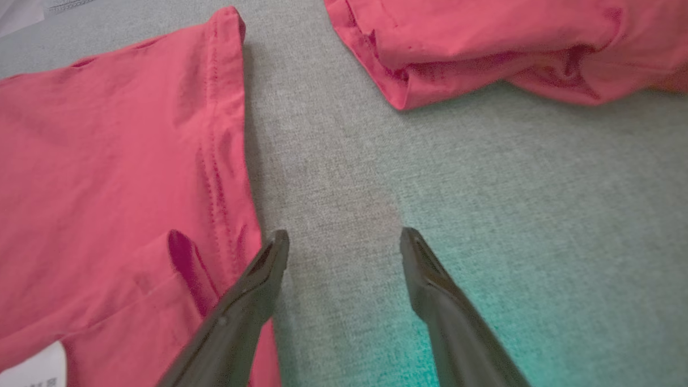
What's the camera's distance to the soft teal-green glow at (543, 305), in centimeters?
Roughly 9.4 centimeters.
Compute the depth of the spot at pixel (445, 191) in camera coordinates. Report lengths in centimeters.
11.5 centimeters.
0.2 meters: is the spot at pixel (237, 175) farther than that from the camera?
No.
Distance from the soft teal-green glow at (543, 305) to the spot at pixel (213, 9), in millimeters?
251 millimeters
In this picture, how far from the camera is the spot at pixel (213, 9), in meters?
About 0.195 meters.
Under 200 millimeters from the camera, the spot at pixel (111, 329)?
Yes.
